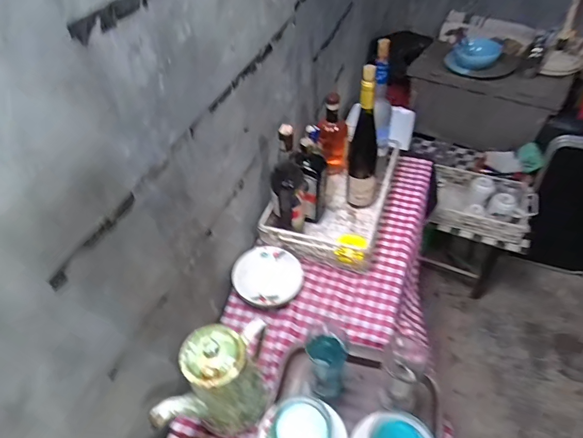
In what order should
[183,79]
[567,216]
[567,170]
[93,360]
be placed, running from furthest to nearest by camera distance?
[567,216] → [567,170] → [183,79] → [93,360]

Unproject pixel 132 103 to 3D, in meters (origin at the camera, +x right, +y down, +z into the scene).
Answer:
(-0.193, -0.141, 0.478)

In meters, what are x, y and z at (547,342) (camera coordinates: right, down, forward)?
(0.941, 0.455, 1.446)

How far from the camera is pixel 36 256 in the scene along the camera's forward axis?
1.305ft

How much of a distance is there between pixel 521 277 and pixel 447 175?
1.764ft

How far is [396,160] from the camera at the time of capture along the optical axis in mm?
1104

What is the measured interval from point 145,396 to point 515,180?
4.568ft

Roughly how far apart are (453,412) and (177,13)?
1401 mm

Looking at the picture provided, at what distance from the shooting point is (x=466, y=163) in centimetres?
165.4

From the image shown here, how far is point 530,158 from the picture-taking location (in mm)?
1479

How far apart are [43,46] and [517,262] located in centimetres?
176.2

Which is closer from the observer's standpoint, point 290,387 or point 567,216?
point 290,387

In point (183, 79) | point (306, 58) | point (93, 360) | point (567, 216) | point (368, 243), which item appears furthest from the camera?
point (567, 216)

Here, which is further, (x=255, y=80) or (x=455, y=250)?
(x=455, y=250)

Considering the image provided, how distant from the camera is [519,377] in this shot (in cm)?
135.9

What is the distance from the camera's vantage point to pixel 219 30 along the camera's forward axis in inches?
23.98

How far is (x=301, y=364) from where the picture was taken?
2.492ft

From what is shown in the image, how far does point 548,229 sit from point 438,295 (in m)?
0.55

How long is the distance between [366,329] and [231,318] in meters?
0.28

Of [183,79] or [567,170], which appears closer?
[183,79]

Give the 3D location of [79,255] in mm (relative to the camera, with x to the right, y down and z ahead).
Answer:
(-242, 41, 448)

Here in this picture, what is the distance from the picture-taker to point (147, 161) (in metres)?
0.53

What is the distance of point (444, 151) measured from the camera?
1.63 meters
